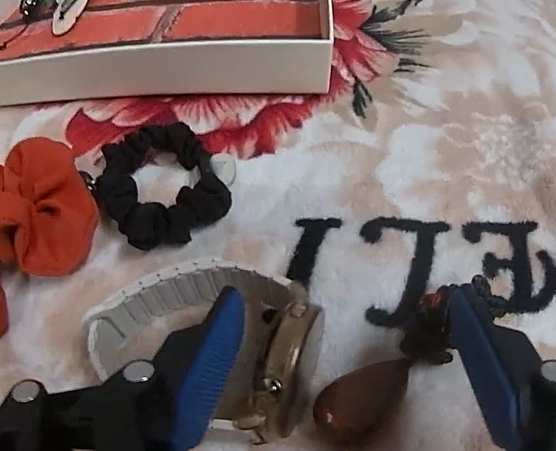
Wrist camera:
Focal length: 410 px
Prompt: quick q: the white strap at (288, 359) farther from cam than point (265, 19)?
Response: no

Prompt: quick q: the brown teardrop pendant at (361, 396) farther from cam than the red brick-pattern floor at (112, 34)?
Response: no

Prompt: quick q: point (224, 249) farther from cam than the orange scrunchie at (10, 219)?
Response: yes

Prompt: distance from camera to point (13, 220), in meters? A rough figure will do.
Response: 0.13 meters

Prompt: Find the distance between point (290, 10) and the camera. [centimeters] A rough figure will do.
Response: 29 centimeters

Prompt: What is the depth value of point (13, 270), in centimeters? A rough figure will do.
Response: 16 centimeters

